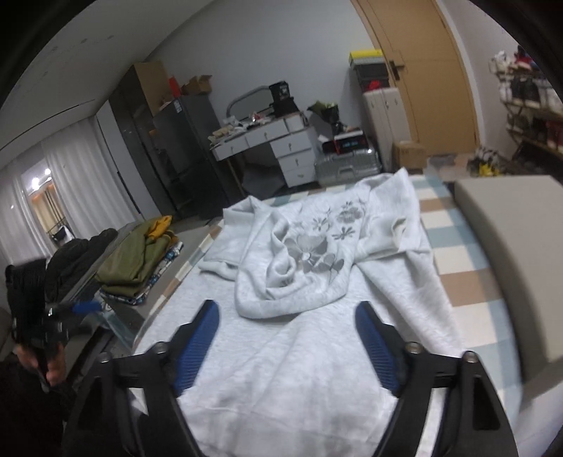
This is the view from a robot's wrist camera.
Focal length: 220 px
<question>Measure how far pixel [221, 403] and the silver suitcase at pixel [347, 165] are from each other.</question>
<answer>Just about 152.1 cm.</answer>
<question>I want to know how far the light grey sweatshirt at pixel [299, 368] is from the camera.</question>
<answer>19.9 cm from the camera.</answer>
<question>Of pixel [252, 333] and the silver suitcase at pixel [347, 165], which has the smaller depth?</question>
<answer>Pixel [252, 333], I think.</answer>
<question>Find out if the checked mat at pixel [454, 253] is farther than 40 cm from the camera</question>
<answer>no</answer>
<question>hey which is further back, pixel [303, 341] or pixel [202, 332]</question>
<answer>Pixel [303, 341].</answer>
